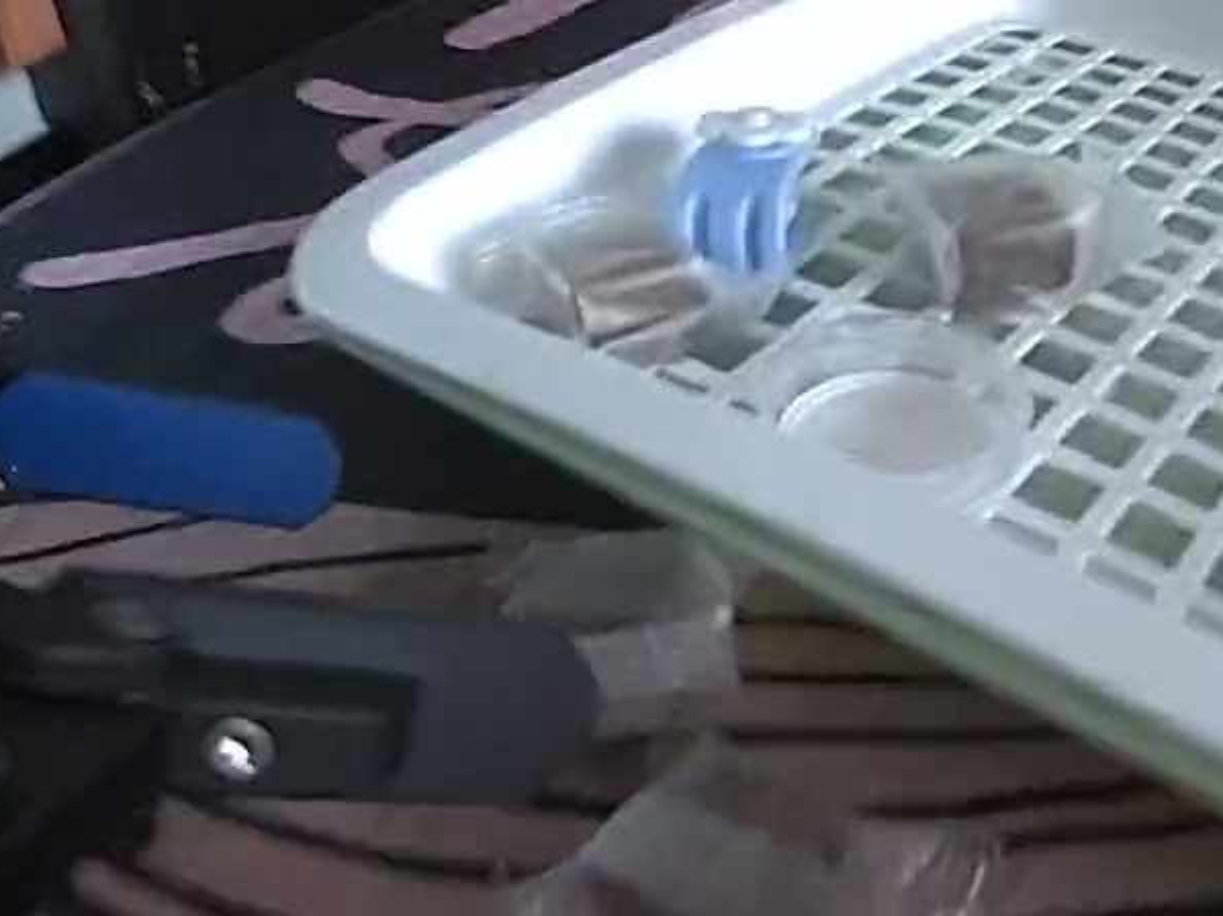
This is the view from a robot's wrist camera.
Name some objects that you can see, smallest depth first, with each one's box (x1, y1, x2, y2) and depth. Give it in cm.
- clear plastic bag: [454, 196, 718, 356], 19.0 cm
- clear plastic bag: [888, 153, 1166, 323], 20.3 cm
- blue plastic clip: [673, 110, 814, 282], 20.5 cm

